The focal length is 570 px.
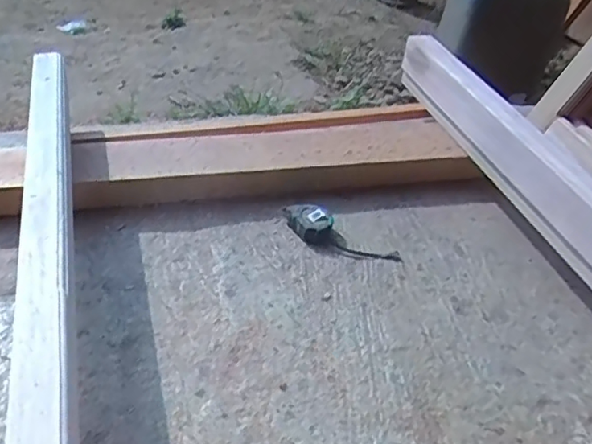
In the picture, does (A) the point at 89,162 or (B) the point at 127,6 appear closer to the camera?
(A) the point at 89,162

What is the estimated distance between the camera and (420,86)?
1.196m

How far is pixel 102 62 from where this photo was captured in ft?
5.179

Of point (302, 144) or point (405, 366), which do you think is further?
point (302, 144)

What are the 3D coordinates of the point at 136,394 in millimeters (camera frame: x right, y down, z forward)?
(-202, 218, 714)

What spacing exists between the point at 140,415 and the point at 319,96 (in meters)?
1.055

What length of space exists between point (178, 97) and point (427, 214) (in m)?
0.753

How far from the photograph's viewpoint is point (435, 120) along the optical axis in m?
1.158

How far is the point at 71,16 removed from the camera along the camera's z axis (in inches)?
76.26

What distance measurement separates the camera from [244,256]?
914 mm

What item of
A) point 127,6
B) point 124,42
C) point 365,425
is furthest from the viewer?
point 127,6

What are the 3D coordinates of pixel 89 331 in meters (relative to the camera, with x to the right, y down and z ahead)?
(-0.283, 0.151, 0.771)

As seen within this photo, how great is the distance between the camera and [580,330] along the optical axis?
2.843 ft

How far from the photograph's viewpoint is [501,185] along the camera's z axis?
0.996 m

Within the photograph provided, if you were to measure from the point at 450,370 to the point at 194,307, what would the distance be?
1.204ft

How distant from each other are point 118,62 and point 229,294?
100.5 centimetres

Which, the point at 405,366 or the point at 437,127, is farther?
the point at 437,127

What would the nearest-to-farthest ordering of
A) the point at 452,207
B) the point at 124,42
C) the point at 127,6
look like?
the point at 452,207 < the point at 124,42 < the point at 127,6

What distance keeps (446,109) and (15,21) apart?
1502 mm

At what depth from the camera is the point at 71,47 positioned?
5.401ft

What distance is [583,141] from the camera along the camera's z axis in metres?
1.146

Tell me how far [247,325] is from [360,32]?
4.514 ft

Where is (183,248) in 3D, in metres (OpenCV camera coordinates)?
(-0.182, 0.042, 0.919)
